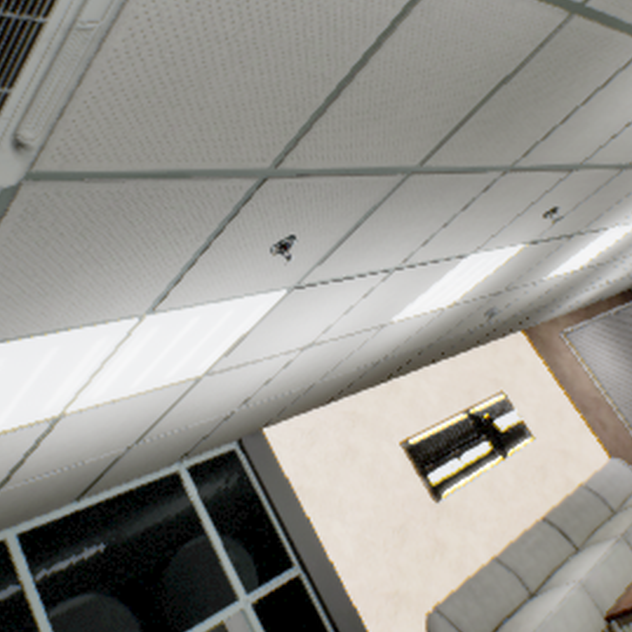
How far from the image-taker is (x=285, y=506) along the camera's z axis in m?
7.19

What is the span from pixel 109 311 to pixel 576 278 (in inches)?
315

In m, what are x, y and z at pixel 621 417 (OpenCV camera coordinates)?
(4.80, 1.53, 12.21)

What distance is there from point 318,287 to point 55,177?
7.82 ft

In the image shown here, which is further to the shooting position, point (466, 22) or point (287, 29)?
point (466, 22)

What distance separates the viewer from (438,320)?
7342 mm

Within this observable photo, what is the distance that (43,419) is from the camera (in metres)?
3.92

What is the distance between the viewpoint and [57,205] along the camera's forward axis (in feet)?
7.41

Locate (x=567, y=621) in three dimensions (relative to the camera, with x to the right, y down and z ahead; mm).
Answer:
(2306, 2767, 7325)

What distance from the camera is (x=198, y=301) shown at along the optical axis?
141 inches

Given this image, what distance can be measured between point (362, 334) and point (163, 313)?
285 centimetres

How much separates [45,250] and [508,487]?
8.05m

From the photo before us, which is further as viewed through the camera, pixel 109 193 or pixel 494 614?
pixel 494 614

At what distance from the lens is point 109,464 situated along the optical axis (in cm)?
550

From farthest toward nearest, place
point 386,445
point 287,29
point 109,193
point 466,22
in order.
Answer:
point 386,445 > point 466,22 > point 109,193 > point 287,29

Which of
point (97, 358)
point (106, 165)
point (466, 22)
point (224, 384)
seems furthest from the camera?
point (224, 384)

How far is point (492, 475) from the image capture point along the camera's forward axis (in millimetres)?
9399

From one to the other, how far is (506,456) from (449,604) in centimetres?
260

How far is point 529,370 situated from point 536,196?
6.62 meters

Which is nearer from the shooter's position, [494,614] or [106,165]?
[106,165]

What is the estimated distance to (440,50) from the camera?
2638 millimetres

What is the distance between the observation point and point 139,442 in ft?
17.9

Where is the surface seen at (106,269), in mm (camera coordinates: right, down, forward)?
(-788, -187, 2800)
